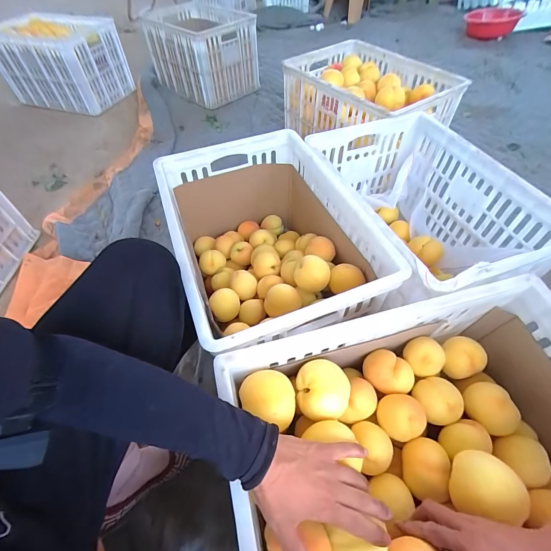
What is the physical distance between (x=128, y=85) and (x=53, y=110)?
38.5 cm

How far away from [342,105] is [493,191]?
49.2 centimetres

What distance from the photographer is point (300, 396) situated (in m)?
0.451

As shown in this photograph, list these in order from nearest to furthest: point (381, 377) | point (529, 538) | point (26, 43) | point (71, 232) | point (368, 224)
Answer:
point (529, 538)
point (381, 377)
point (368, 224)
point (71, 232)
point (26, 43)

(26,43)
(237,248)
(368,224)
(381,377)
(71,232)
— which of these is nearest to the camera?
(381,377)

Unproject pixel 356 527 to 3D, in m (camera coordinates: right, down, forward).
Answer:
(0.085, 0.262, 0.315)

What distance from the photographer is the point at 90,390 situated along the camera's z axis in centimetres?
27.4

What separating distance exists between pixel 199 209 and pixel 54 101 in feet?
4.145

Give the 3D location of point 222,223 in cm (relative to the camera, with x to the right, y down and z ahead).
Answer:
(-15.4, -15.2, 89.1)

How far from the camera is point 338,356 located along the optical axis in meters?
0.492

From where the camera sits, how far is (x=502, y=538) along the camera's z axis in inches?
12.42

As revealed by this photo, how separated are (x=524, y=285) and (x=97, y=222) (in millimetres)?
1128

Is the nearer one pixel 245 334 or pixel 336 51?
pixel 245 334

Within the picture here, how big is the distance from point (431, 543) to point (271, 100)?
1786 millimetres

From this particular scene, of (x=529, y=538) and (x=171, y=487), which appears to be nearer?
(x=529, y=538)

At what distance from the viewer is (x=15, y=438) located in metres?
0.250

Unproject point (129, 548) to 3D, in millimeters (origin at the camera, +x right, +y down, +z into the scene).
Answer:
(-246, 459, 511)

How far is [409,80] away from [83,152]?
4.561ft

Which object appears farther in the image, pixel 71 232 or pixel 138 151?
pixel 138 151

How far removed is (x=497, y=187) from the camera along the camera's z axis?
2.185 ft

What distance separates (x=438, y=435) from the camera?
0.474m

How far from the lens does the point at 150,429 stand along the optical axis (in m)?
0.285

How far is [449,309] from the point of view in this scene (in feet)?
1.510
